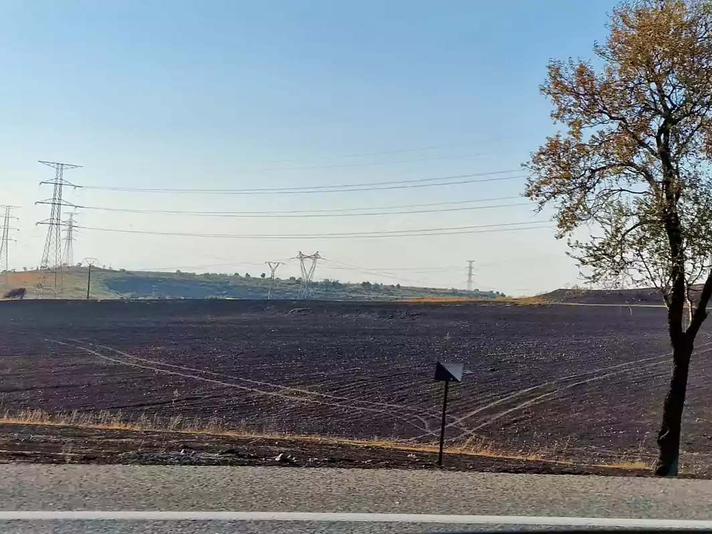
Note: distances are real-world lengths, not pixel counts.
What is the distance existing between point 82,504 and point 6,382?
24416 mm

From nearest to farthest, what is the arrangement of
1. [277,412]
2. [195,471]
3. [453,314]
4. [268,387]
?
[195,471] → [277,412] → [268,387] → [453,314]

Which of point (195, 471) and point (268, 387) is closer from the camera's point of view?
point (195, 471)

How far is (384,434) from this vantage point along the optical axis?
21.1 meters

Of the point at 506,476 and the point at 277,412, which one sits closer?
the point at 506,476

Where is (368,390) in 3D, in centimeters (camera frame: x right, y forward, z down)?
(42, 2791, 430)

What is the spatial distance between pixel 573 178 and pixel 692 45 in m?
2.56

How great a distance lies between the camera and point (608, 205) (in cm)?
1253

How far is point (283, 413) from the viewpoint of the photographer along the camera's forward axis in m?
23.9

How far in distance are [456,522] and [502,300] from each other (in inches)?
2429

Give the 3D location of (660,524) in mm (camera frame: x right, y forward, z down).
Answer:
(2399, 6350, 2025)

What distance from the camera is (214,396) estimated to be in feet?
87.1

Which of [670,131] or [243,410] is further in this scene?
[243,410]

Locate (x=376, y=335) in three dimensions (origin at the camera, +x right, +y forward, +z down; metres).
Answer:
(1.09, 42.64, 3.63)

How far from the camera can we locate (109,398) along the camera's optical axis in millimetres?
25980

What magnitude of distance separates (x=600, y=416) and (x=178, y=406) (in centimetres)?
1272

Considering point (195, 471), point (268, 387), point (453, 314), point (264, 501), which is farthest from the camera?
point (453, 314)

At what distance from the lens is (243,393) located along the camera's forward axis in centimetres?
2713

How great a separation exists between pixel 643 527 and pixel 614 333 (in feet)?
122

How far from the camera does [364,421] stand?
75.3ft

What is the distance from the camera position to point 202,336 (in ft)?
143

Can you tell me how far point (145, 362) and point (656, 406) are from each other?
67.5 ft

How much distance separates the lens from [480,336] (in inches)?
1623
